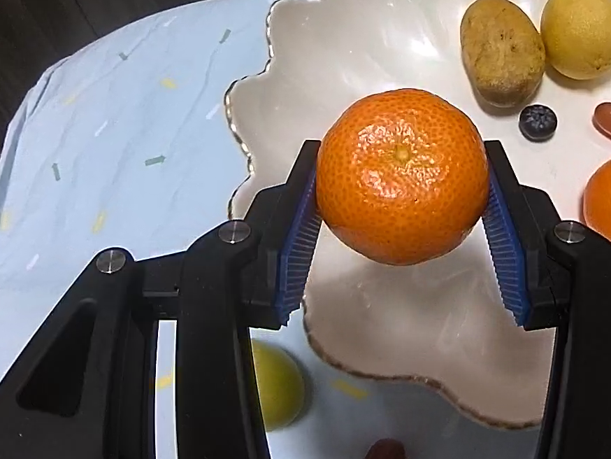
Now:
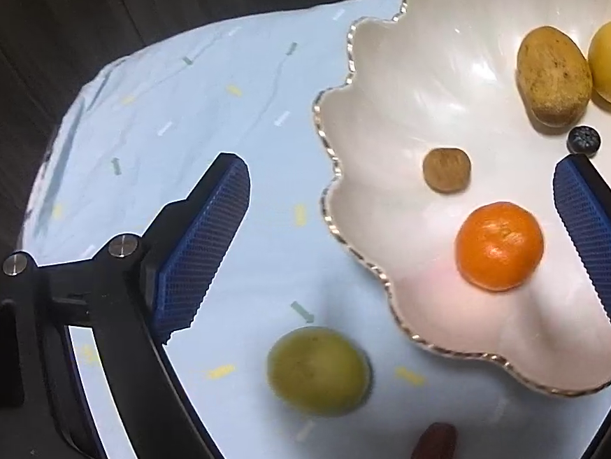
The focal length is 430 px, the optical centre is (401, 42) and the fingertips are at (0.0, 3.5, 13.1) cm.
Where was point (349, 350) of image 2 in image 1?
[280, 362]
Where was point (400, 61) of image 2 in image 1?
[329, 42]
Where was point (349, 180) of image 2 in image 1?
[264, 178]
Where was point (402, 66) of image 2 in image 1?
[332, 47]
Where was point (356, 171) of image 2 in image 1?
[274, 167]
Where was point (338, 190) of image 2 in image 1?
[249, 191]
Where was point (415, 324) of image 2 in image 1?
[330, 344]
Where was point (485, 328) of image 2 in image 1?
[415, 345]
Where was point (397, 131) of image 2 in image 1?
[325, 118]
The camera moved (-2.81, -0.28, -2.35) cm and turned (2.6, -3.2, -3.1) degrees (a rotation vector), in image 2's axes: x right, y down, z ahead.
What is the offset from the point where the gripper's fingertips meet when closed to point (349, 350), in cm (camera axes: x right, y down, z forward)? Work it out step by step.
Match in image 1: (280, 362)
Lens distortion: too large to triangulate
Depth ~ 15.6 cm
Right of the camera ~ -2.3 cm
Down from the camera ~ 13.8 cm
Offset = (right, down, depth) - fingertips = (-2.3, 13.8, 15.6) - (0.0, 3.5, 13.1) = (-2.3, 10.3, 2.5) cm
Is that point where the fingertips would close? no
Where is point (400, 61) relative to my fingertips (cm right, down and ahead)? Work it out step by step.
Match in image 1: (329, 42)
Lens distortion: small
With the camera's turn undone = (329, 42) rotated by (-2.6, 3.2, 3.1) degrees = (353, 58)
Disparity in x = 353 - 400 = -47 px
Pixels from centre = 353 - 401 = -48 px
Depth = (focal length * move right - pixels from centre * move ahead) / disparity = (430 * (-2.81) - (-48) * (-2.35)) / (-47) = (-1208.3 - 112.8) / (-47) = -1321.1 / (-47) = 28.1 cm
Right of the camera = (x - centre x) * depth / focal length = (400 - 401) * 28.1 / 430 = -0.1 cm
Down from the camera = (y - centre y) * depth / focal length = (61 - 42) * 28.1 / 430 = 1.2 cm
Offset = (right, down, depth) - fingertips = (-0.1, 1.2, 28.1) - (0.0, 3.5, 13.1) = (-0.1, -2.3, 15.0) cm
Is that point where the fingertips would close? no
